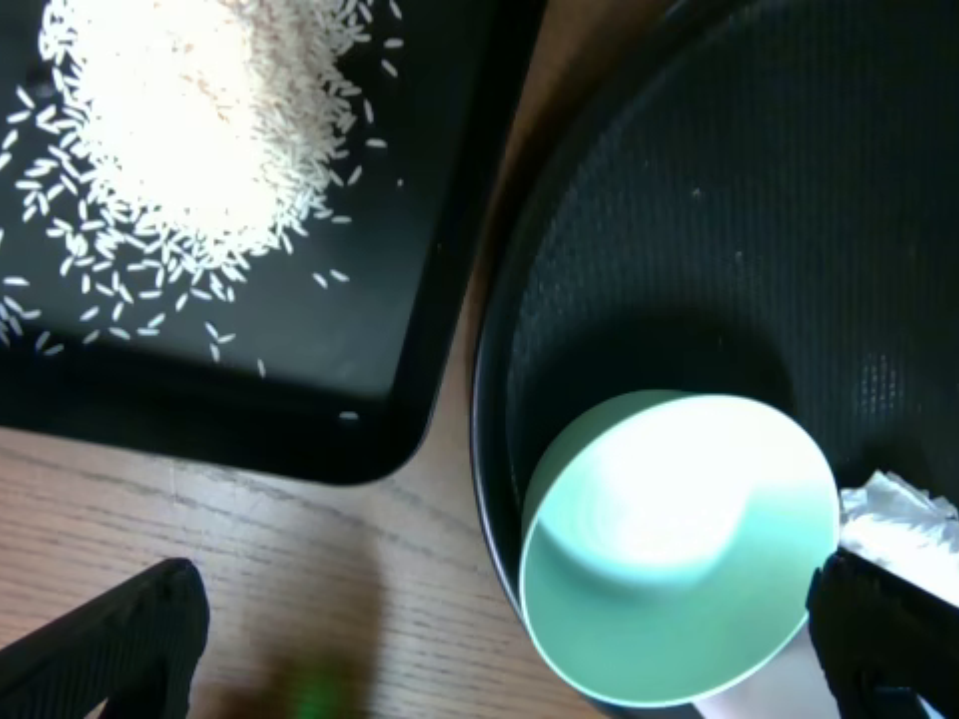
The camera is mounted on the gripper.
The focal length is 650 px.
The lateral correction needed for the shallow black tray seen at (326,420) is to the left.
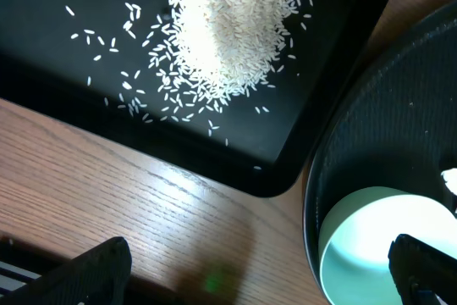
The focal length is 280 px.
The lateral correction needed for the rectangular black tray seen at (41,64) is to the left.
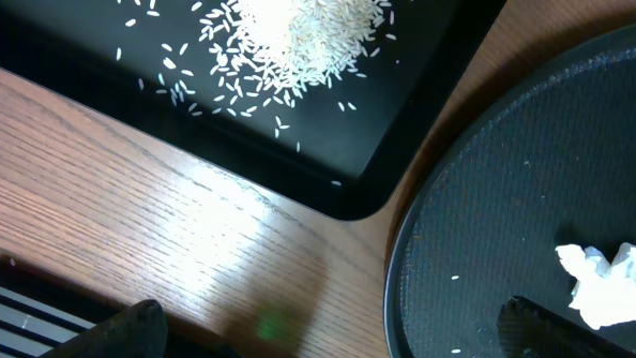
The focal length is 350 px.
The lateral correction needed for the tissue seen at (615,293) is to the right.
